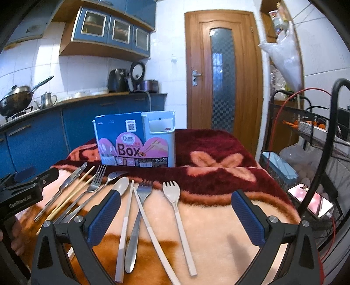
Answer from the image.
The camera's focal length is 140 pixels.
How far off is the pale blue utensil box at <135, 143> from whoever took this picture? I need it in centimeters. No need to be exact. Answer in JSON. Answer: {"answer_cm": 26}
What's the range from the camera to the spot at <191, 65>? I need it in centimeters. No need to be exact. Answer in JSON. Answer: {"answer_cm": 128}
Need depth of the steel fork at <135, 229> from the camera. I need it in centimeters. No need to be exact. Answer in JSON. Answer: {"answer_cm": 14}
